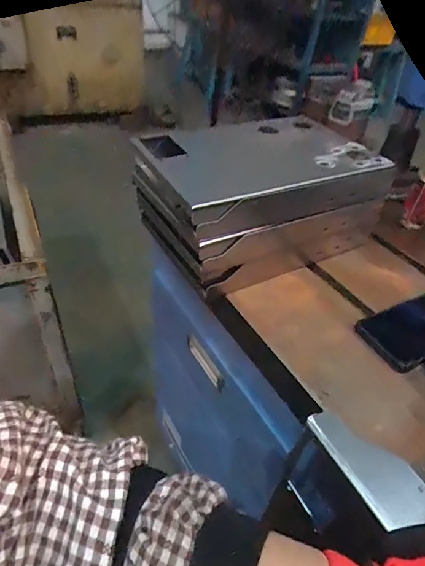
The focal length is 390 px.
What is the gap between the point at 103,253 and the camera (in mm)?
1487

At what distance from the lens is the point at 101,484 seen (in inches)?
9.16

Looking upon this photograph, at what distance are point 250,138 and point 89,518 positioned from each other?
0.571m

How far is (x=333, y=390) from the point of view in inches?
16.49

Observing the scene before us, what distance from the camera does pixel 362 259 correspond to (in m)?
0.584

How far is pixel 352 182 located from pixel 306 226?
0.082 meters

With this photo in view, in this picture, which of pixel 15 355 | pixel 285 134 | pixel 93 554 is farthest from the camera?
pixel 15 355

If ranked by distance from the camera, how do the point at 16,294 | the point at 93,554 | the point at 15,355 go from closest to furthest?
the point at 93,554 < the point at 16,294 < the point at 15,355

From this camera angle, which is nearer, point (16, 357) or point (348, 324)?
point (348, 324)

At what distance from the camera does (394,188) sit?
85.3 centimetres

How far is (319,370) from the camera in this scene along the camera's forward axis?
0.441m

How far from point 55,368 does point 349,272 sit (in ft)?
2.565

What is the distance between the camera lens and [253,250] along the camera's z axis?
499 mm

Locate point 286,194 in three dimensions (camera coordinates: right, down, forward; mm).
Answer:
(89, -106, 469)

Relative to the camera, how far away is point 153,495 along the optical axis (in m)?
0.233

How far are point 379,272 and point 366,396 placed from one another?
0.231m

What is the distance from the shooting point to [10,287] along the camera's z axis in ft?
2.367

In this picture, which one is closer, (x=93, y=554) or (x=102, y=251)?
(x=93, y=554)

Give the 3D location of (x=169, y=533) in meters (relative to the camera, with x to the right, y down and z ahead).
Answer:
(-0.024, 0.136, 0.213)

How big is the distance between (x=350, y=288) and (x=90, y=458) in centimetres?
45.9

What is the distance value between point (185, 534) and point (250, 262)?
347 mm

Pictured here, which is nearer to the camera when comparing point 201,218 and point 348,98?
point 201,218

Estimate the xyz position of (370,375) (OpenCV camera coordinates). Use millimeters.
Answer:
(176, 103, 436)
